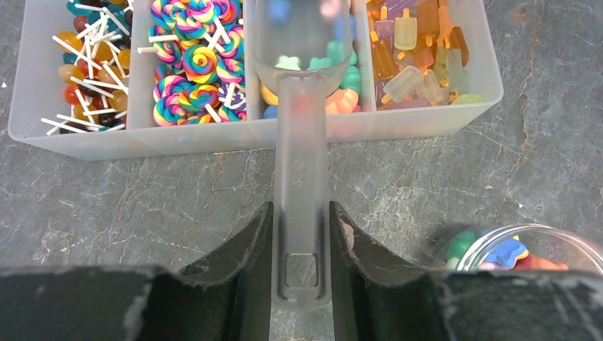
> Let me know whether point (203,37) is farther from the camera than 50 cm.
Nope
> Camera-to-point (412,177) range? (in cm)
22.0 cm
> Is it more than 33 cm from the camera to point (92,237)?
Nope
